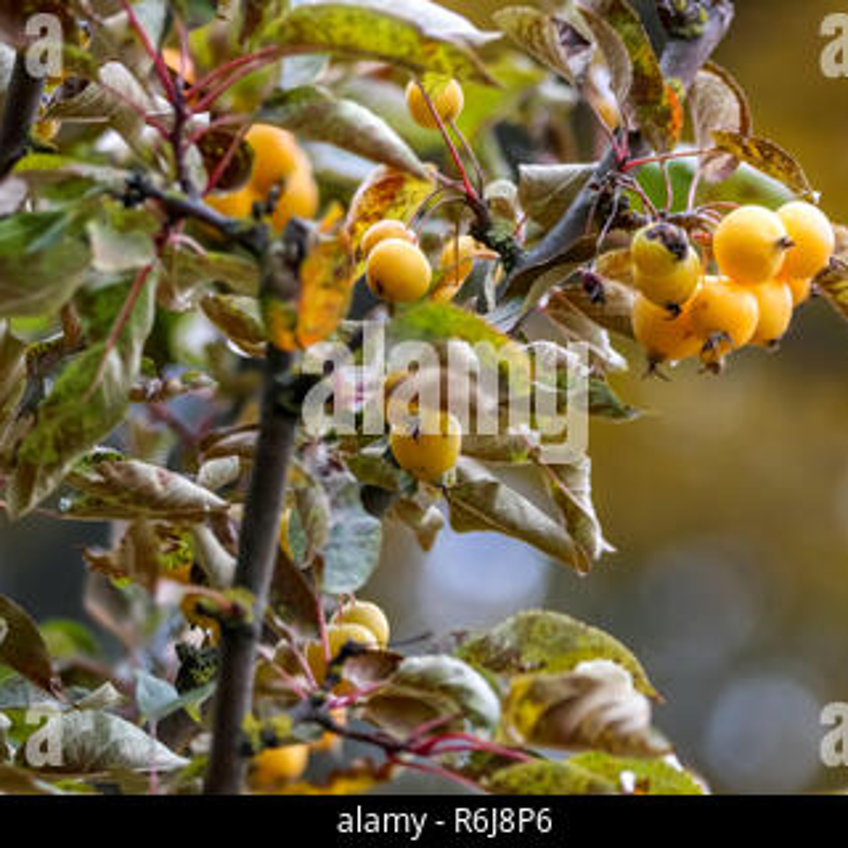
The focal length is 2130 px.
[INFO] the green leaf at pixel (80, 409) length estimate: 0.069 meters
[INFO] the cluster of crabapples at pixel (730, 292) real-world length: 0.067 meters
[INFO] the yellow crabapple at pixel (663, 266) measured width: 0.019 meters
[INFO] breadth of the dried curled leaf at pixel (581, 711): 0.021 meters
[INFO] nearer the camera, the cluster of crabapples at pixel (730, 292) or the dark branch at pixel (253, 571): the dark branch
